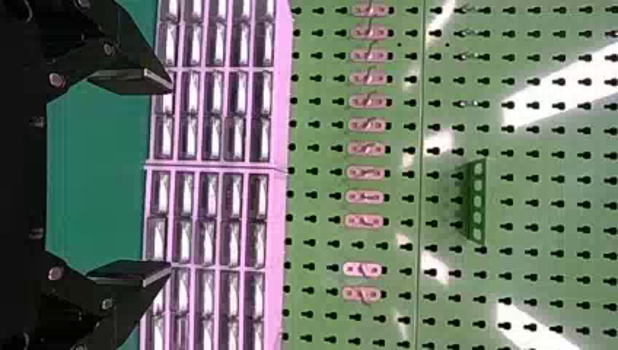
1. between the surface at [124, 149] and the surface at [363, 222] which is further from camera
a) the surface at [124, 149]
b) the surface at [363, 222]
b
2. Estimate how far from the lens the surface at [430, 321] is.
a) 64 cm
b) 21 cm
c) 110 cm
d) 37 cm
a
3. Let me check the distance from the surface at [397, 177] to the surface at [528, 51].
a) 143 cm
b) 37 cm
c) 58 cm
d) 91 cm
b
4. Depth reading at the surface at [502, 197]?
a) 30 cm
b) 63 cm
b
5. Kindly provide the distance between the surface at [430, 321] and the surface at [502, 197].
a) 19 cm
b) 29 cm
b
